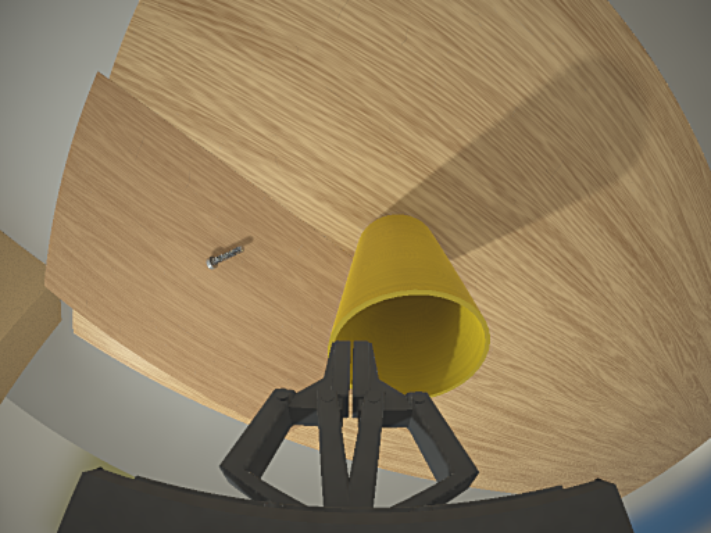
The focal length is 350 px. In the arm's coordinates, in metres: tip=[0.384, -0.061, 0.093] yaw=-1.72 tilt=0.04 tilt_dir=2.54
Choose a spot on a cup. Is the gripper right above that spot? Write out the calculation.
Cup: at (414, 324)
Going straight down, the gripper lands at: (358, 206)
Gap right in the picture ≈ 0.045 m
Gap up in the picture ≈ -0.068 m
Picture right, in the arm's axes = (cos(yaw), sin(yaw)) = (cos(-1.72), sin(-1.72)) = (-0.149, -0.989)
Picture up, in the arm's axes = (-sin(yaw), cos(yaw)) = (0.989, -0.149)
Move = gap right · picture right + gap up · picture up = 0.045 · (-0.149, -0.989) + (-0.068) · (0.989, -0.149) = (-0.074, -0.034) m
Target = tip + move = (0.384, -0.061) + (-0.074, -0.034) = (0.310, -0.095) m
Distance to move = √((-0.074)² + (-0.034)²) = 0.081 m
Lined up (within 0.02 m)? 0.081 ≥ 0.02, so no
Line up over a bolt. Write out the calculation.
Bolt: at (222, 257)
Going straight down, the gripper lands at: (358, 206)
Gap right in the picture ≈ -0.113 m
Gap up in the picture ≈ -0.044 m
Picture right, in the arm's axes = (cos(yaw), sin(yaw)) = (cos(-1.72), sin(-1.72)) = (-0.149, -0.989)
Picture up, in the arm's axes = (-sin(yaw), cos(yaw)) = (0.989, -0.149)
Move = gap right · picture right + gap up · picture up = -0.113 · (-0.149, -0.989) + (-0.044) · (0.989, -0.149) = (-0.027, 0.118) m
Target = tip + move = (0.384, -0.061) + (-0.027, 0.118) = (0.357, 0.057) m
Distance to move = √((-0.027)² + 0.118²) = 0.121 m
Lined up already (within 0.02 m)? 0.121 ≥ 0.02, so no
